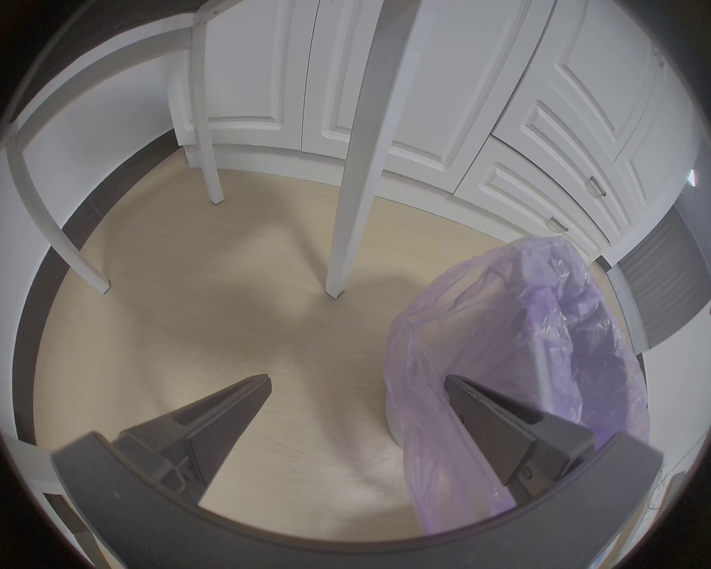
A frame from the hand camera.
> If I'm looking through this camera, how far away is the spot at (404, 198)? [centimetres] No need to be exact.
About 49 centimetres.
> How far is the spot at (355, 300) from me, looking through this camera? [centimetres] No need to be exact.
About 32 centimetres.
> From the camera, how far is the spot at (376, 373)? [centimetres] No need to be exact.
About 27 centimetres.
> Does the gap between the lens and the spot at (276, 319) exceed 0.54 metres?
No.
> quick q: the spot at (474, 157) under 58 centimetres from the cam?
Yes.
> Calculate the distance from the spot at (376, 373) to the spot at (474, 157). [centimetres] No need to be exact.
About 50 centimetres.
